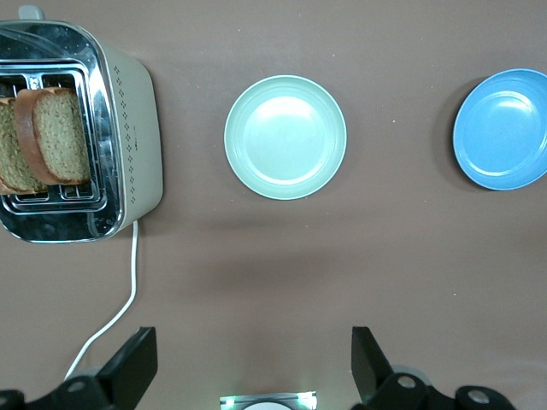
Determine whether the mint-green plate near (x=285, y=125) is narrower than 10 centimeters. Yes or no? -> no
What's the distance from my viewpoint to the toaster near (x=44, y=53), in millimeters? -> 353 millimeters
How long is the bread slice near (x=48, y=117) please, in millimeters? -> 100 millimeters
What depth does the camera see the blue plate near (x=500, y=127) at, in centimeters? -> 56.2 centimeters
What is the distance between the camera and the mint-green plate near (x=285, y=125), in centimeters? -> 55.2 centimeters
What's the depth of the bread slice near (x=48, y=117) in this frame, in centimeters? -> 34.7 centimeters
